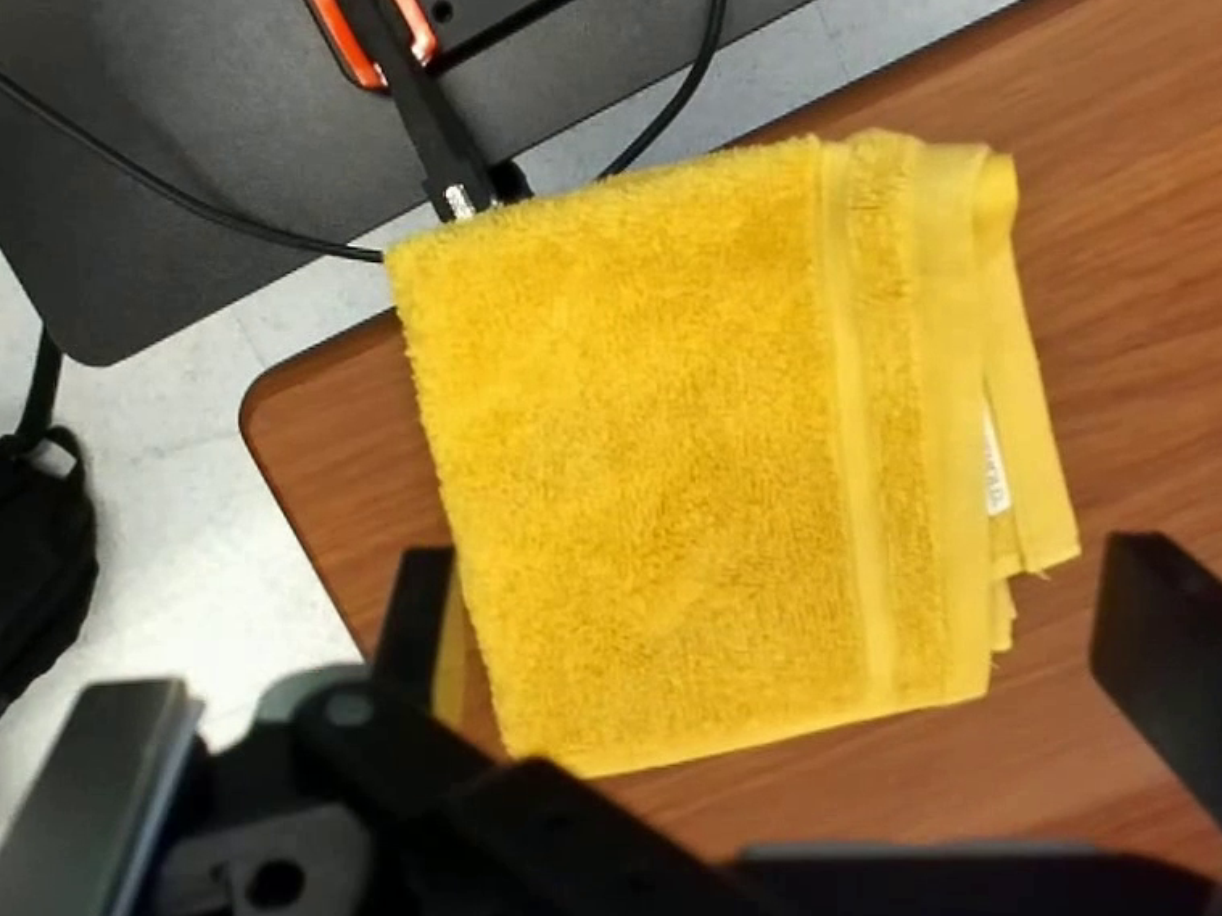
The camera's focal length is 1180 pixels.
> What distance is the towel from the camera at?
332 millimeters
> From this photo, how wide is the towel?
172 millimeters
